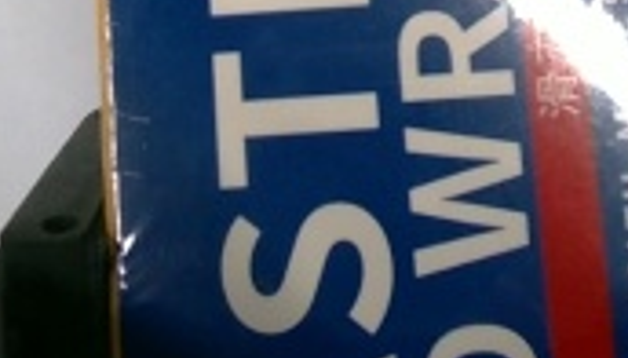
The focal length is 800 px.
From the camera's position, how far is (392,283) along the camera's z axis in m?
0.075

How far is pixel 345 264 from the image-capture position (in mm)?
76

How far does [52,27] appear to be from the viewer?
15.0cm

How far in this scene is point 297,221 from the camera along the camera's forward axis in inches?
2.97

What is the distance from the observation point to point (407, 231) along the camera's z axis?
0.247ft

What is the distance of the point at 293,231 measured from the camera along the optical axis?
0.076 m
